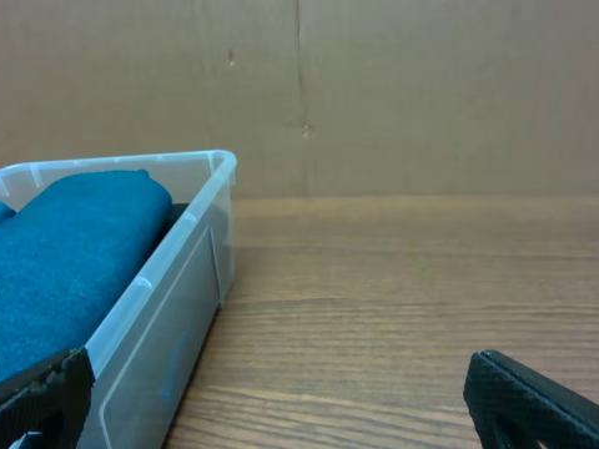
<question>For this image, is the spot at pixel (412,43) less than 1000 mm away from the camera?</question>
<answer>Yes.</answer>
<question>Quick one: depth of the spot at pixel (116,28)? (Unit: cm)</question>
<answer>About 57.9 cm.</answer>
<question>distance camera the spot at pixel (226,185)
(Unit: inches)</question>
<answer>About 15.0 in.</answer>
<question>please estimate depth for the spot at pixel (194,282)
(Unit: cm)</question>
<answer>About 31.3 cm.</answer>
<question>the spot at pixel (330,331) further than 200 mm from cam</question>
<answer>Yes.</answer>
